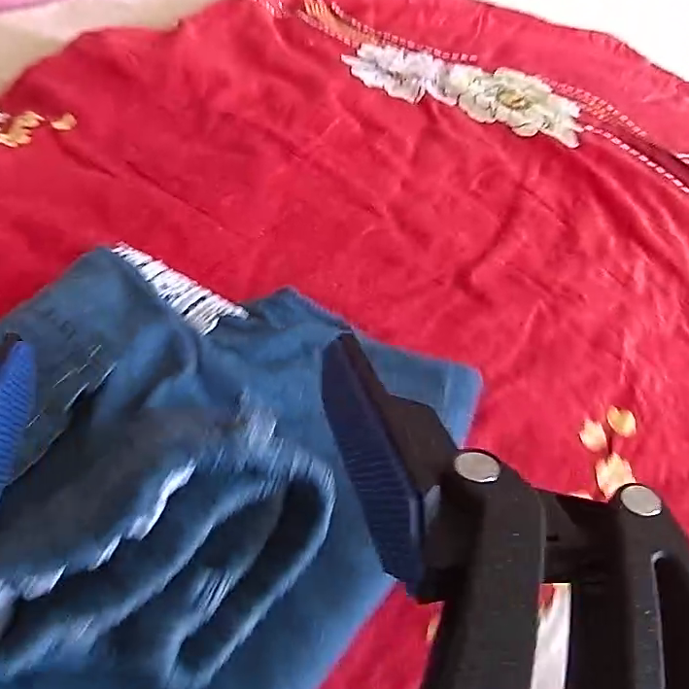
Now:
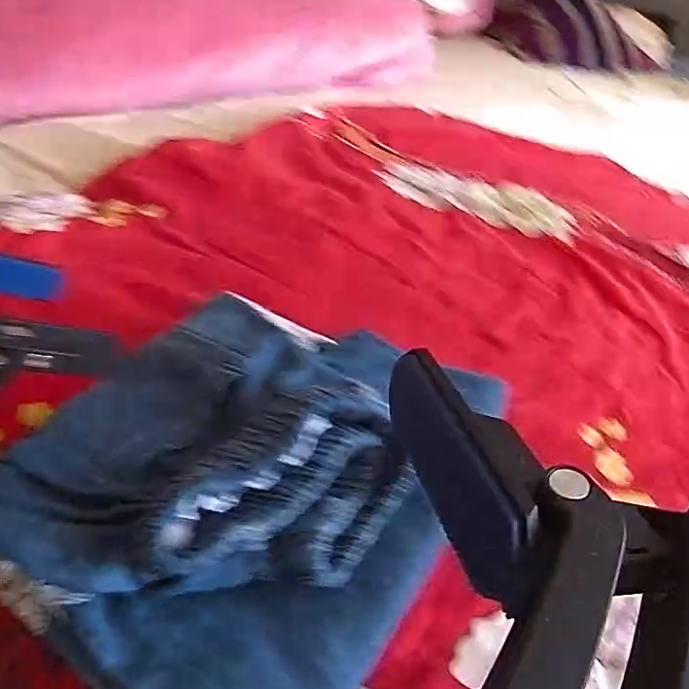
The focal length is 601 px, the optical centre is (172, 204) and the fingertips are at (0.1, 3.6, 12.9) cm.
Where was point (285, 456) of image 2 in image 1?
[119, 528]
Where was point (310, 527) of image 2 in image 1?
[166, 612]
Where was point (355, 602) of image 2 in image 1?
out of view
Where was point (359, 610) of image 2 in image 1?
out of view
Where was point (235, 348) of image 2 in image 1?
[101, 340]
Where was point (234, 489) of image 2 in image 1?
[51, 573]
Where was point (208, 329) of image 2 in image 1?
[74, 308]
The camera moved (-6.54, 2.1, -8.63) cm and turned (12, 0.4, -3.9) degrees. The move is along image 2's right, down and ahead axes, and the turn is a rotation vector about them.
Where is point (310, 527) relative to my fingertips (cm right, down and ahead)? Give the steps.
In image 1: (166, 612)
Lens distortion: too large to triangulate
Estimated depth ≈ 20.6 cm
Right of the camera ≈ 5.4 cm
Down from the camera ≈ 12.6 cm
Offset = (right, down, depth) − fingertips = (5.4, 12.6, 20.6) − (0.1, 3.6, 12.9) = (5.3, 9.0, 7.7) cm
Would closing now pinch that exact spot? no
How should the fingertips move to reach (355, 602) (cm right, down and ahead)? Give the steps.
In image 1: out of view, so can't triangulate
Estimated depth ≈ 19.4 cm
Right of the camera ≈ 7.3 cm
Down from the camera ≈ 16.0 cm
Offset = (right, down, depth) − fingertips = (7.3, 16.0, 19.4) − (0.1, 3.6, 12.9) = (7.2, 12.4, 6.5) cm
Would closing now pinch that exact spot? no
